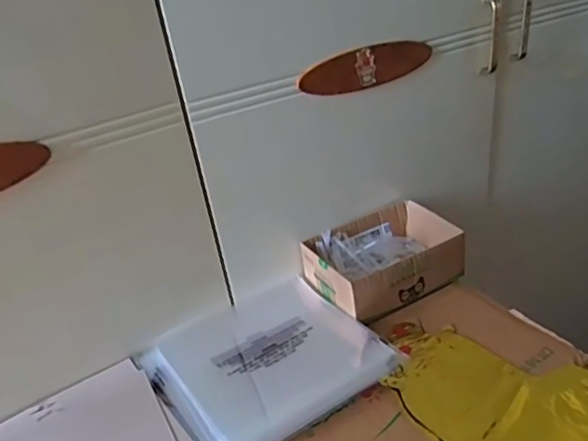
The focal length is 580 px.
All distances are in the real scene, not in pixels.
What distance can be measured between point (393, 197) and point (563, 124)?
66.3cm

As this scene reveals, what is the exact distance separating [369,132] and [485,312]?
0.30m

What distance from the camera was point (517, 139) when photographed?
1370mm

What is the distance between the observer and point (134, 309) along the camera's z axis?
707 millimetres

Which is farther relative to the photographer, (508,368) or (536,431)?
(508,368)

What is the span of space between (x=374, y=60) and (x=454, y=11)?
161 mm

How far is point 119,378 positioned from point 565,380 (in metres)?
0.49

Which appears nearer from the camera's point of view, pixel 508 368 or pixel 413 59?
pixel 508 368

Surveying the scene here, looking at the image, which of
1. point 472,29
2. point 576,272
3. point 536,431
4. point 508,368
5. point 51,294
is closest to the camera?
point 536,431

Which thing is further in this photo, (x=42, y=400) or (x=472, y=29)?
(x=472, y=29)

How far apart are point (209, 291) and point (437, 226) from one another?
31.9cm

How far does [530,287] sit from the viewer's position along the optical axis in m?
1.48

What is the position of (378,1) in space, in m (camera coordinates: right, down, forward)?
(0.120, -0.297, 0.793)

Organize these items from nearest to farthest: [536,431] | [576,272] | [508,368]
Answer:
[536,431] → [508,368] → [576,272]

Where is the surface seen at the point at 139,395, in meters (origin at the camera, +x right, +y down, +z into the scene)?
(-0.161, 0.190, 0.643)

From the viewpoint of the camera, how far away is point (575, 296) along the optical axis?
55.66 inches

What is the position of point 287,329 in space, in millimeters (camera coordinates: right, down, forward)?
(-4, 132, 701)

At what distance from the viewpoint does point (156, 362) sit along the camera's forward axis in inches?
26.94

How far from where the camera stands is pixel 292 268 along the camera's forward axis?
0.80 m

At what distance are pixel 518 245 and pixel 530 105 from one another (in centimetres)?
37.2

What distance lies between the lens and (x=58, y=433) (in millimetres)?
623

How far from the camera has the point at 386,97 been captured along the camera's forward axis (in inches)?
31.62

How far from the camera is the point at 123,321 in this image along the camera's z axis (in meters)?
0.70
